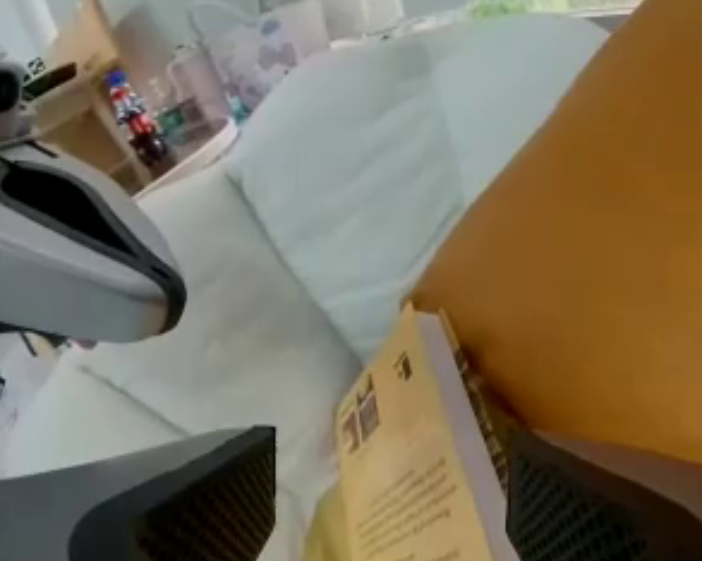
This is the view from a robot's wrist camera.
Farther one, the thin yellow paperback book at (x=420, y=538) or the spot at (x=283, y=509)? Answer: spot at (x=283, y=509)
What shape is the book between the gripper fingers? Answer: The book is a flat rectangular block.
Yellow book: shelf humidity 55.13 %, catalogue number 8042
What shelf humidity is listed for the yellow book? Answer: 55.13 %
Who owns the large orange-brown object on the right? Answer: Can't tell from the photo
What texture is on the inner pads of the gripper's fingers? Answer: A crosshatched grid texture
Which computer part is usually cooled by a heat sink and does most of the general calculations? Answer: The processor (CPU)
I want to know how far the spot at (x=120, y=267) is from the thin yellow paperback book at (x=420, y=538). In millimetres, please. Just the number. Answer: 195
